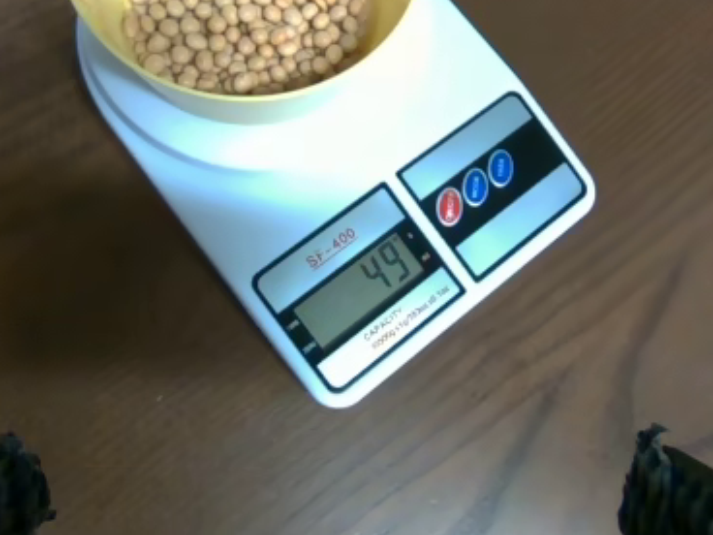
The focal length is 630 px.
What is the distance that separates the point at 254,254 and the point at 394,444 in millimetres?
93

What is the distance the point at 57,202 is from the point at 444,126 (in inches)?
6.41

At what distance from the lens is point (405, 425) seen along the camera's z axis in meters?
0.25

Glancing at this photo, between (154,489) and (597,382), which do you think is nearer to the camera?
(154,489)

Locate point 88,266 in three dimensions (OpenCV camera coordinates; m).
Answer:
(-0.108, 0.000, 0.251)

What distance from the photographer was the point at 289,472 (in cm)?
24.3

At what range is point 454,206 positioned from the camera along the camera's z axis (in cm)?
25.7

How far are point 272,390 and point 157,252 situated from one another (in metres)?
0.07

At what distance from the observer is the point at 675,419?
0.884 ft

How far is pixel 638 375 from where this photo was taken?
0.27 m

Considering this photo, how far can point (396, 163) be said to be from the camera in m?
0.25

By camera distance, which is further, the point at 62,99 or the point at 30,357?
the point at 62,99

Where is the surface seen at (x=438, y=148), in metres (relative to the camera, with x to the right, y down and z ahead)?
(0.034, -0.049, 0.259)

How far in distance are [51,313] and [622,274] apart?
242mm

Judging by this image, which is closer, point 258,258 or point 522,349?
point 258,258

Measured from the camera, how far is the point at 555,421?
26.2 centimetres

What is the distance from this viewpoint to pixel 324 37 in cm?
22.8

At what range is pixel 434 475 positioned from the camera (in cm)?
25.0

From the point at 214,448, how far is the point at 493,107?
18.0cm

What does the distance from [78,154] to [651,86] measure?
0.27 m

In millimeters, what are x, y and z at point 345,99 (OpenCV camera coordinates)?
(-4, -66, 246)
